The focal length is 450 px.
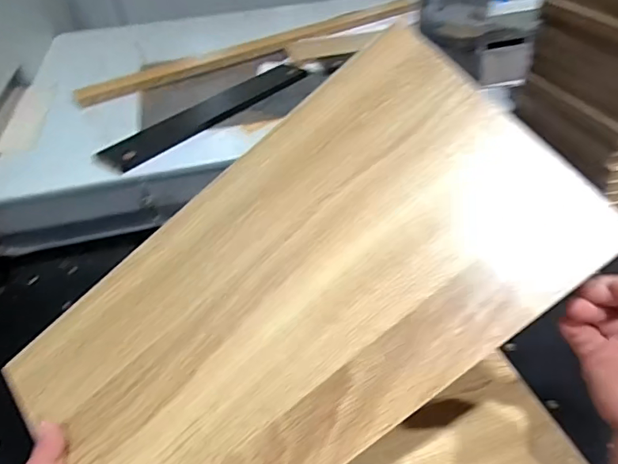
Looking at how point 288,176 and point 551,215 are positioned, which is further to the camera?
point 288,176

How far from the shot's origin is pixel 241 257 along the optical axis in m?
0.296

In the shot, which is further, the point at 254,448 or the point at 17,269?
the point at 17,269

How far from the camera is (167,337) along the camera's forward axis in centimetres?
29.1

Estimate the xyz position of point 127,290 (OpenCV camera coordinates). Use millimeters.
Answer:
(-124, 41, 310)

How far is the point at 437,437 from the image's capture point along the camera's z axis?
1.249 ft

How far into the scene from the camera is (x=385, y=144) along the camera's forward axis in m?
0.292

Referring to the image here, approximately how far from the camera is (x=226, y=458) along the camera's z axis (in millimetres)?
259

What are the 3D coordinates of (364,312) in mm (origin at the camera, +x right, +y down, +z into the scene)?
(32, 47, 261)

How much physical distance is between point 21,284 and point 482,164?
654mm

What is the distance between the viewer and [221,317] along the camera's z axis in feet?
0.940

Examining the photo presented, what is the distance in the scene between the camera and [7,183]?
0.625m

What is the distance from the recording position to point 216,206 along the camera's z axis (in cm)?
31.1

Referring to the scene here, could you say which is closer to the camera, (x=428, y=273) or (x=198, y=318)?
(x=428, y=273)

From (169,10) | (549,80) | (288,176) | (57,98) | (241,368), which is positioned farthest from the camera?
(169,10)

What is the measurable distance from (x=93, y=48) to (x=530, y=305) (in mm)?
1092

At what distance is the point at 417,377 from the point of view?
241 mm

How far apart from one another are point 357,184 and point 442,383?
12.9 centimetres

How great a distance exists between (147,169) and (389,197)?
1.451 feet

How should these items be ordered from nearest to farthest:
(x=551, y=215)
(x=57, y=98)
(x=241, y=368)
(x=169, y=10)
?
1. (x=551, y=215)
2. (x=241, y=368)
3. (x=57, y=98)
4. (x=169, y=10)

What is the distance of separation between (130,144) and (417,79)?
0.484m

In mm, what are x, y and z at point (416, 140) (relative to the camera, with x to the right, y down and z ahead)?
(66, -54, 286)

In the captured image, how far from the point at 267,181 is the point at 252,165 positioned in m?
0.017
